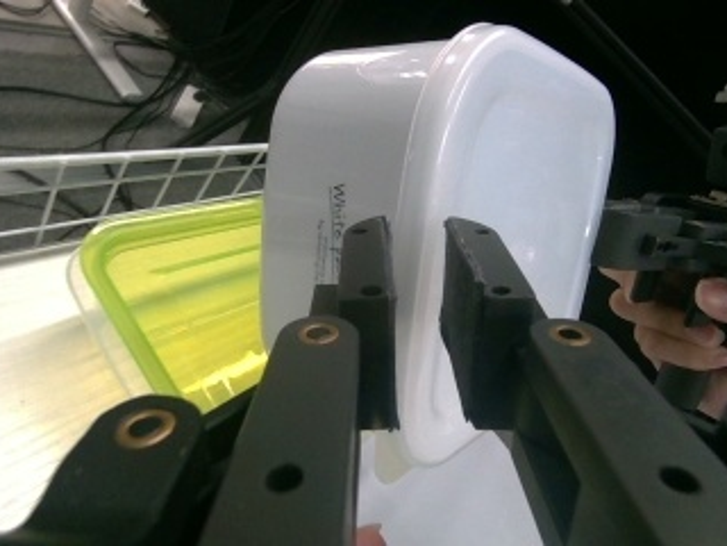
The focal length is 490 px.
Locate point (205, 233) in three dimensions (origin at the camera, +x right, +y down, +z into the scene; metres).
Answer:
(-0.070, -0.018, 0.223)

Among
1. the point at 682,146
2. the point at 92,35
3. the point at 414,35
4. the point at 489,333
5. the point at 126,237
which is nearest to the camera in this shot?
the point at 489,333

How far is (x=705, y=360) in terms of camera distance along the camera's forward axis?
240 mm

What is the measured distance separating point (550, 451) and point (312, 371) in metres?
0.037

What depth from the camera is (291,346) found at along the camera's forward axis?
0.233 feet

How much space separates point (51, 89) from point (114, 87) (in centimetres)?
18.7

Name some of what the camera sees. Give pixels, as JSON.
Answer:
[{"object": "white lidded container", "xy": [437, 226]}]

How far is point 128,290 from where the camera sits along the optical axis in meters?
0.196

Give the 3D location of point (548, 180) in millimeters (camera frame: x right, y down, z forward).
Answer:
(68, -34, 179)

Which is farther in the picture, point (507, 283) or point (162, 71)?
point (162, 71)

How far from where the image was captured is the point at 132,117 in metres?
1.529

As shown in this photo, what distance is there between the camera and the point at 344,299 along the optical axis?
0.080m

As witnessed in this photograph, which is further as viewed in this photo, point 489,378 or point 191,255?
point 191,255

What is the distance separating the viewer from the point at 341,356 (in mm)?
68

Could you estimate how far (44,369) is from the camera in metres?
0.192

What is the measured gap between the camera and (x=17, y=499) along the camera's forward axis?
0.540 feet

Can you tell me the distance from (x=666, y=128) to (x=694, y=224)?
1027 mm
